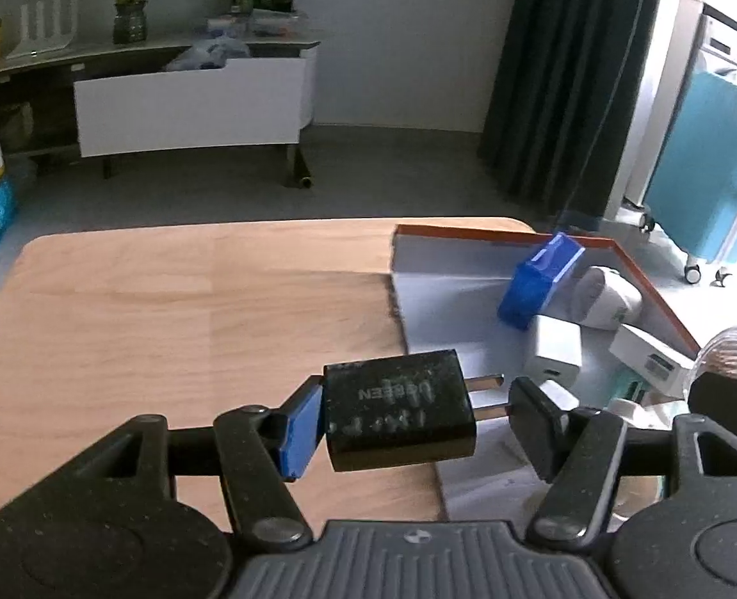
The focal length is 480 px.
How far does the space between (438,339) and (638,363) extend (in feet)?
0.509

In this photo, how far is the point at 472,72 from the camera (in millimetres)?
1550

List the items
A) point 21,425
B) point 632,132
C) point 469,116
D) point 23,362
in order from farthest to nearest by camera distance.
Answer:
point 469,116, point 632,132, point 23,362, point 21,425

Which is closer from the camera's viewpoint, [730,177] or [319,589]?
[319,589]

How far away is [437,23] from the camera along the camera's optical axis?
141.3 centimetres

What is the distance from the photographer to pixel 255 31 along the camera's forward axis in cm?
117.3

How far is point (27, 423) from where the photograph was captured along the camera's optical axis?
0.846 ft

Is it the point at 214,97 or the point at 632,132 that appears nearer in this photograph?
the point at 214,97

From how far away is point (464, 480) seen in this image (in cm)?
26.9

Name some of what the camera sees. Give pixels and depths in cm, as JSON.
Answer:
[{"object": "TV cabinet", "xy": [192, 103], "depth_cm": 103.6}, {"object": "black plug-in charger", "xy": [399, 410], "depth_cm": 13.3}, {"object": "blue suitcase", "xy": [718, 167], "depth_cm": 105.9}, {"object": "blue packet", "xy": [542, 280], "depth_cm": 35.0}, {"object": "orange-rimmed box", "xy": [525, 239], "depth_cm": 42.4}, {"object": "white cube adapter", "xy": [558, 353], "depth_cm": 32.6}]

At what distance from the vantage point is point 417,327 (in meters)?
0.377

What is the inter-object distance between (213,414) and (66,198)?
50.07 inches

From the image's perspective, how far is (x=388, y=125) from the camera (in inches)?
65.59

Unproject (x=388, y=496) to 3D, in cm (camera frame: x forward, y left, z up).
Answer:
(25.9, -1.0, -11.4)

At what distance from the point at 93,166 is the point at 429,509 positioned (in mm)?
1559

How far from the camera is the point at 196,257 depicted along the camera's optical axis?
424 millimetres

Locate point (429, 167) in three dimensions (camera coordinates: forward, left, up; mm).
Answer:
(1572, -204, 446)

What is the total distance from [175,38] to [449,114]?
1.013 meters
